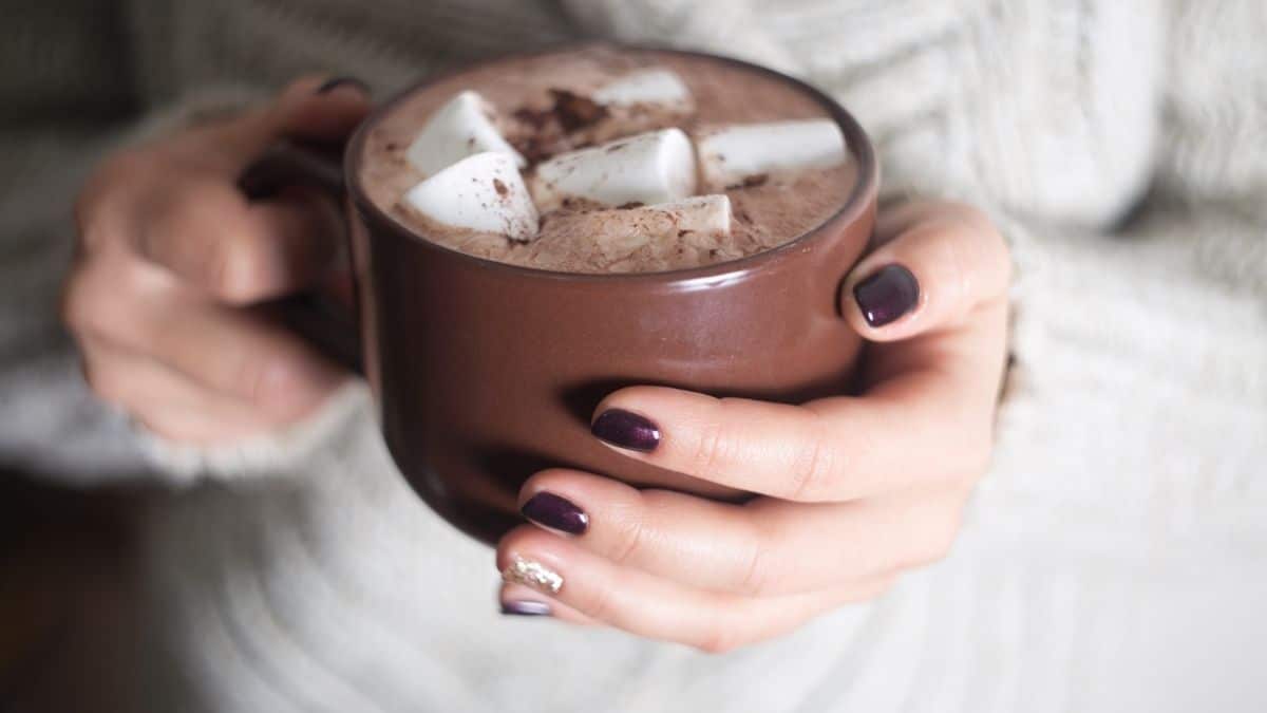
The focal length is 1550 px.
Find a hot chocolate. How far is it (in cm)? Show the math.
Position in the image: (608, 160)
Opposite edges: (361, 160), (855, 168)
Span in pixels = √((855 - 361)² + (168 - 160)²) = 494 px
Physical span ≈ 10.0 cm
Distance = focal length · physical span / span in pixels = 1550 · 10.0 / 494 = 31.4 cm
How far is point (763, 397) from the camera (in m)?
0.299
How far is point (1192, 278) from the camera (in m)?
0.441
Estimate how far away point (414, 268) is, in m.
0.288
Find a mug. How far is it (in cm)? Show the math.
Position in the image: (570, 336)
Opposite edges: (311, 336), (834, 311)
Span in pixels = √((834 - 311)² + (336 - 311)²) = 524 px
Physical span ≈ 9.8 cm
Distance = focal length · physical span / span in pixels = 1550 · 9.8 / 524 = 29.0 cm
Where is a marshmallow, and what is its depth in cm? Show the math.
Position in the image: (620, 171)
Opposite edges: (530, 185), (695, 160)
Span in pixels = √((695 - 530)² + (185 - 160)²) = 167 px
Physical span ≈ 3.3 cm
Distance = focal length · physical span / span in pixels = 1550 · 3.3 / 167 = 30.6 cm
